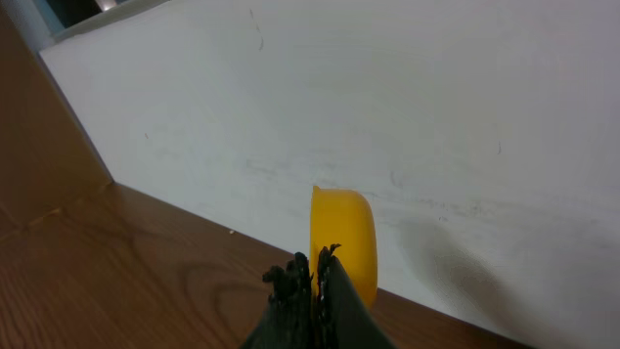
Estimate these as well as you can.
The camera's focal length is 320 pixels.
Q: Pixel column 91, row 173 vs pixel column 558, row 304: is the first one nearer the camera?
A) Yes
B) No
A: B)
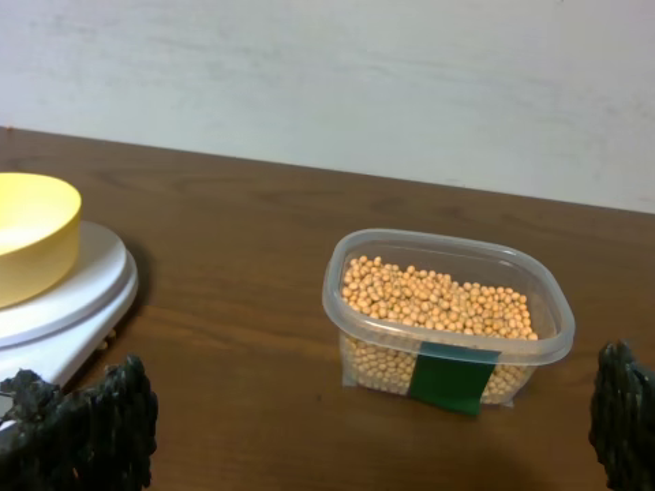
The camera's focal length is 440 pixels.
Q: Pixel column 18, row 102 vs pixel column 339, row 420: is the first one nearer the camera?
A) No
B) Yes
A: A)
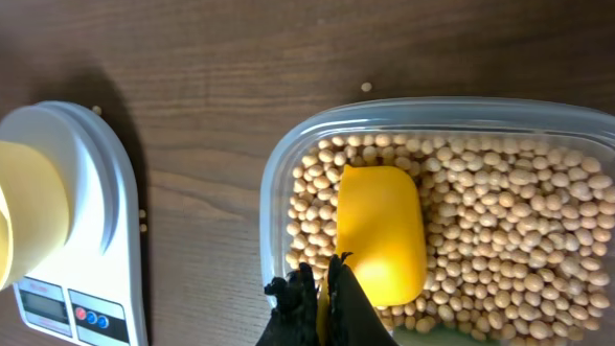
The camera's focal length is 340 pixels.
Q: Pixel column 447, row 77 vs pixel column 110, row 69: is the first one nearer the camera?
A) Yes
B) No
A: A)
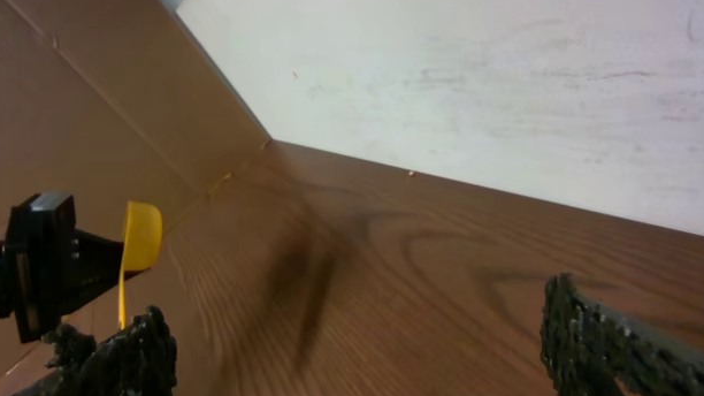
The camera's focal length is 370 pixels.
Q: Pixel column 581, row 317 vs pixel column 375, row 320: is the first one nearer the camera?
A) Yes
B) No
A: A)
